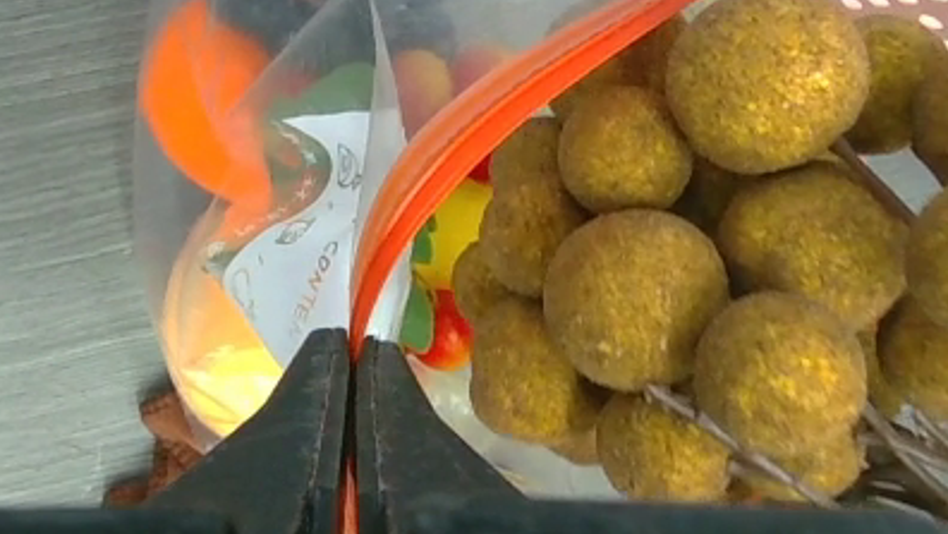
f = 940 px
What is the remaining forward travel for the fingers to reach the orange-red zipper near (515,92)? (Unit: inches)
Roughly 0.7 in.
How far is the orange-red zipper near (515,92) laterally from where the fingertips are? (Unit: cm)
Approximately 2.4 cm right.
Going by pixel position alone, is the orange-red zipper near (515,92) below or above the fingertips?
The orange-red zipper near (515,92) appears above the fingertips in the image.
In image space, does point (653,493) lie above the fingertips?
No.
